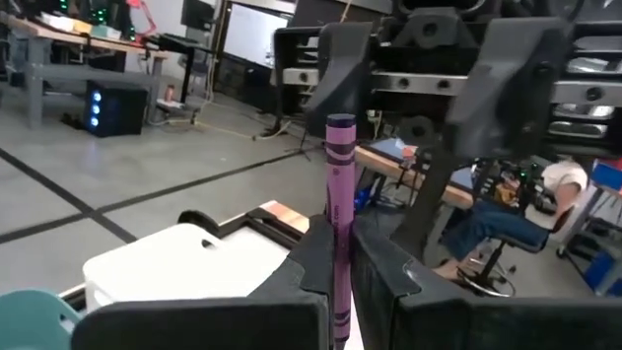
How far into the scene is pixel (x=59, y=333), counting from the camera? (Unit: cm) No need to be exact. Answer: 37
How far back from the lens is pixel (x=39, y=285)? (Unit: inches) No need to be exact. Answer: 50
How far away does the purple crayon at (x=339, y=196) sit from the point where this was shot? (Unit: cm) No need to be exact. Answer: 10
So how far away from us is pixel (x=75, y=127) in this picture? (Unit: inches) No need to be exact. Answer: 106
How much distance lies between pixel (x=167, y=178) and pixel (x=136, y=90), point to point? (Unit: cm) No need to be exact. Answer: 91
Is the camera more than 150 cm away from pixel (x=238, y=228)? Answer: No.
